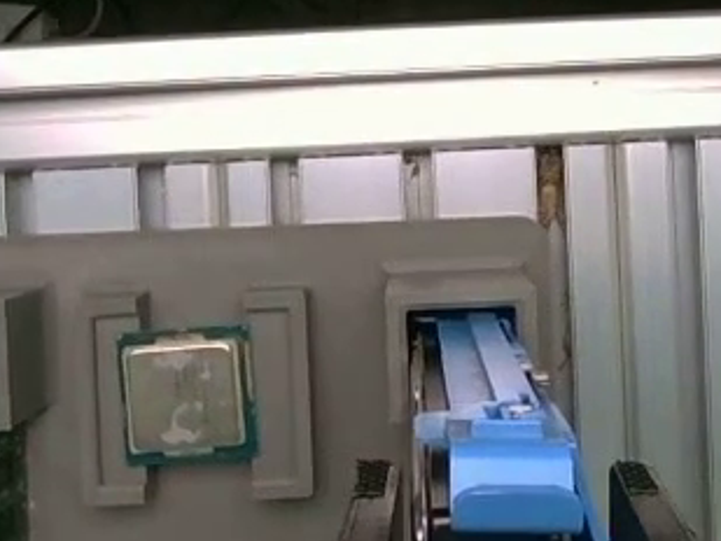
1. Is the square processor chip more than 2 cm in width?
Yes.
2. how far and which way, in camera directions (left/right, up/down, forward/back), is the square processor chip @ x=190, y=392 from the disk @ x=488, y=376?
Left by 8.0 cm, down by 2.7 cm, forward by 8.8 cm.
